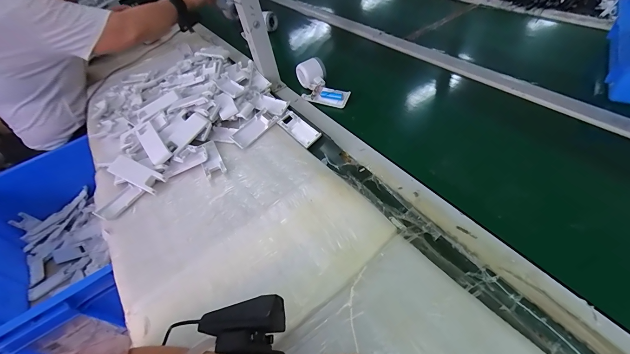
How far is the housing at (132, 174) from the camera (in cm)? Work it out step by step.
Edges: (116, 157), (164, 181)
Physical span ≈ 10.1 cm
Span in the image = √((164 - 116)² + (181 - 157)²) = 54 px
Focal length ≈ 290 px
Distance from the camera = focal length · physical span / span in the image = 290 · 10.1 / 54 = 54.2 cm
